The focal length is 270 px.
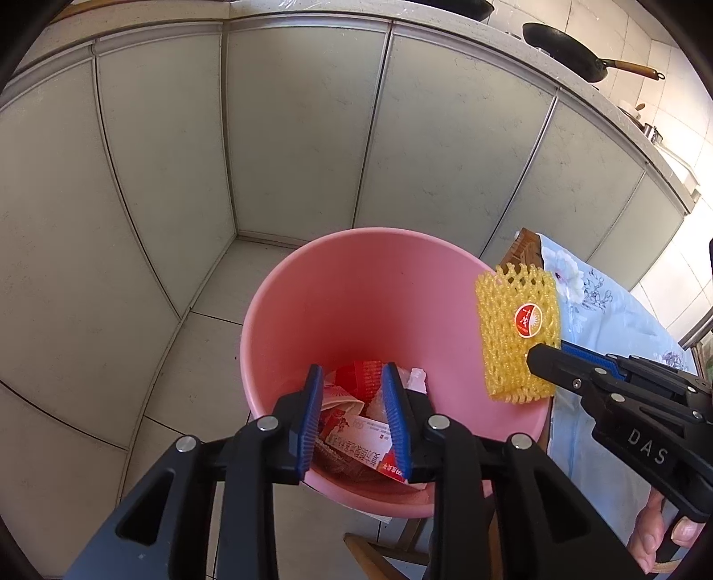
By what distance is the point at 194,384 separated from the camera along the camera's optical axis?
566mm

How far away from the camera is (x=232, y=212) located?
0.762 m

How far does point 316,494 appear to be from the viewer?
0.476 metres

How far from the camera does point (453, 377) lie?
11.62 inches

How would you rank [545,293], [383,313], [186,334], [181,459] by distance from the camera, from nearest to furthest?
1. [181,459]
2. [545,293]
3. [383,313]
4. [186,334]

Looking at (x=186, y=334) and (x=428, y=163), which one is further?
(x=186, y=334)

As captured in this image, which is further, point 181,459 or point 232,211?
point 232,211

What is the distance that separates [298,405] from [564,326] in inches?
10.41

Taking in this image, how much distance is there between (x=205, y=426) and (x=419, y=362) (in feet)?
1.651

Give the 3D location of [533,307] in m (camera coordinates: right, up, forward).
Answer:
(0.103, -0.003, 0.135)

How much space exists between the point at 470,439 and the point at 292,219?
2.615 ft

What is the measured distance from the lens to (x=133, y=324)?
0.420 m

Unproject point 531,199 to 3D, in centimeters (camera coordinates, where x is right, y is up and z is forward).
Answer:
(47.4, 27.8, 58.8)

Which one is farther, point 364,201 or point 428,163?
point 364,201

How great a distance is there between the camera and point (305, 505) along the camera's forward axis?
459 millimetres

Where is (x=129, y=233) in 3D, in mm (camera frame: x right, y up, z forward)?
(-405, 126, 358)

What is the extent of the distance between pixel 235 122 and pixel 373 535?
1.024 m

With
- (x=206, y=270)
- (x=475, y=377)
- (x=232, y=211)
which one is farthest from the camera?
(x=232, y=211)

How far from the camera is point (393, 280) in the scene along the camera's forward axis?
26.9cm

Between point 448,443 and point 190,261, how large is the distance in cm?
71.3

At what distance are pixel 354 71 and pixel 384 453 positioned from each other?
0.657 m

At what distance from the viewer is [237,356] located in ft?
2.071

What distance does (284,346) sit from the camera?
0.692ft
